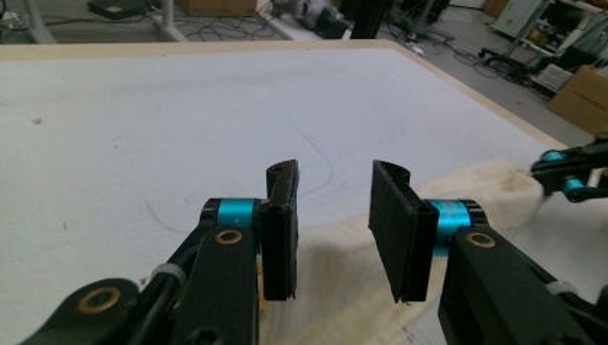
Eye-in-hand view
What's the range from the camera to the spot at pixel [42, 241]?
(A) 35.0 centimetres
(B) 16.2 centimetres
=> (B)
whether the spot at pixel [572, 54] is farther from the viewer than the spot at pixel [203, 125]
(A) Yes
(B) No
=> (A)
What's the camera depth reading for the spot at pixel [329, 316]?
(A) 17.1 centimetres
(B) 58.7 centimetres
(C) 31.7 centimetres
=> (A)
